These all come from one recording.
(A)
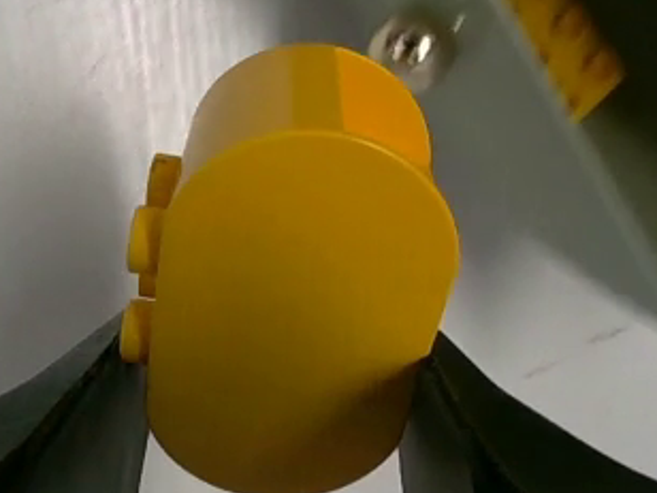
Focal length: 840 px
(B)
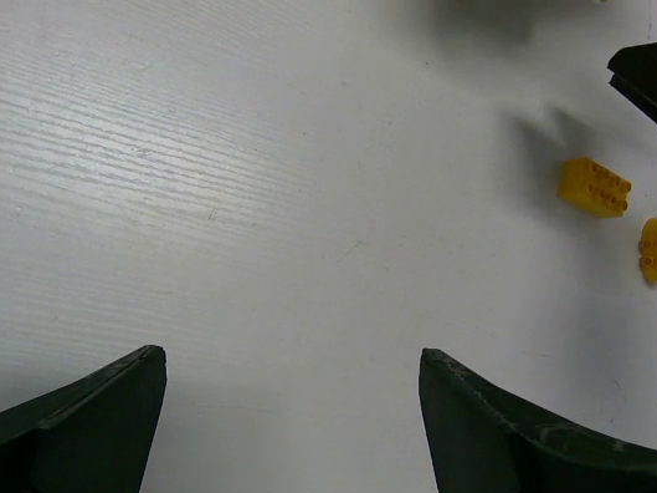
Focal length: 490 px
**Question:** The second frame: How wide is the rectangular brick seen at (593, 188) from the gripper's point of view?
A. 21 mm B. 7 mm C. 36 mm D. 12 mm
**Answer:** C.

